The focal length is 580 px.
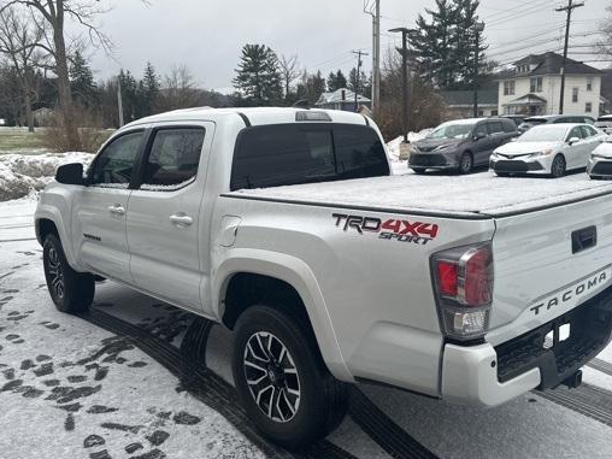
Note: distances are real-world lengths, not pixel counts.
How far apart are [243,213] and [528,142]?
1465 cm

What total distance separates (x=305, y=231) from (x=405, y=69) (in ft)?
80.5

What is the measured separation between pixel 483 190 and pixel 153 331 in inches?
128

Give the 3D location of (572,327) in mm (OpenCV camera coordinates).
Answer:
(1514, 553, 3200)

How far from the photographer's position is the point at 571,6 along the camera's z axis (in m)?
47.6

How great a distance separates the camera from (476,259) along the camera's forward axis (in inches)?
88.6

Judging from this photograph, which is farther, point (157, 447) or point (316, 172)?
point (316, 172)

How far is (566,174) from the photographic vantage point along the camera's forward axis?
16.5m

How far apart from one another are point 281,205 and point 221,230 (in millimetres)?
557

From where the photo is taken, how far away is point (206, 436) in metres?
3.30

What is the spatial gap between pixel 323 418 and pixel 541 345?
1.14 m

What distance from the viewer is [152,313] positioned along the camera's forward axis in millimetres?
5645

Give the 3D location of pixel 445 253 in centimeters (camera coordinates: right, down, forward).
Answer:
(56, 10, 228)

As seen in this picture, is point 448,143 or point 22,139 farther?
point 22,139

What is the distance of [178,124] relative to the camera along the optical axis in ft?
13.3

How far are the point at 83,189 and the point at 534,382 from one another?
4054 millimetres

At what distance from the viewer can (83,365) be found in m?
4.40

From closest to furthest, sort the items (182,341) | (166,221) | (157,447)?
(157,447), (166,221), (182,341)

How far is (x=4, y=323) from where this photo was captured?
5.47 m

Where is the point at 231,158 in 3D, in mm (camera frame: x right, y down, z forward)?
(-454, -437, 3594)

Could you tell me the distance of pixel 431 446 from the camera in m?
3.14

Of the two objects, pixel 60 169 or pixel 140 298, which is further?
pixel 140 298

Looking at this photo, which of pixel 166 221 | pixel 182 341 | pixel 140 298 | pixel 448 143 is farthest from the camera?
pixel 448 143
